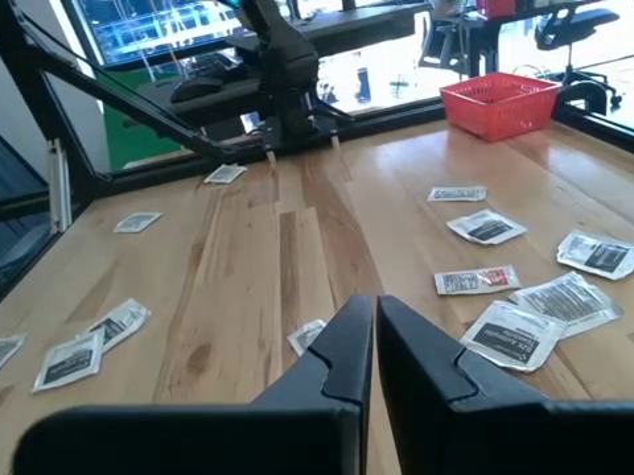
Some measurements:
Q1. depth of the spot at 354,223
Report lengths in inches. No need to be exact.
A1. I'd estimate 18 inches.

Q2. What depth would a depth sensor at the camera report for the spot at 86,281, in inches? No need to be exact.
A2. It's roughly 19 inches from the lens.

Q3. Next: depth of the spot at 27,98 minus depth of the spot at 359,379. Report lengths in inches. No need to be exact.
A3. Depth difference is 22 inches.

